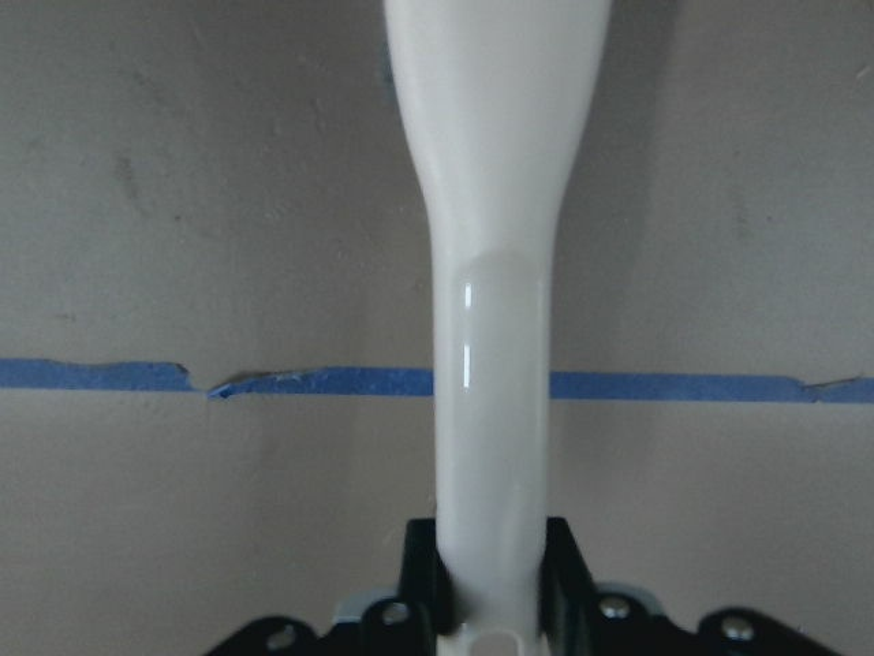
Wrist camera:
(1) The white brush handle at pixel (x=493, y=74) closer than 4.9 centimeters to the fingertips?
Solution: Nope.
